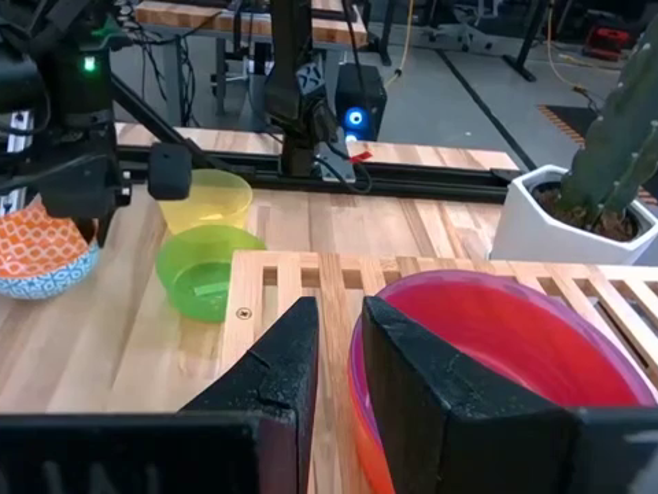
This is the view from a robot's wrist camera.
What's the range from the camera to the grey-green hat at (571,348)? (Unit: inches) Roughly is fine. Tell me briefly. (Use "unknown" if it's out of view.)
unknown
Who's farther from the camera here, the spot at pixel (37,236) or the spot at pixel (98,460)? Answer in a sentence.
Seen from the camera, of the spot at pixel (37,236) and the spot at pixel (98,460) the further one is the spot at pixel (37,236).
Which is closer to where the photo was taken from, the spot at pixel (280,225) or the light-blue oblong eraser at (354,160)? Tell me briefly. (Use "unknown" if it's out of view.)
unknown
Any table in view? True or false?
true
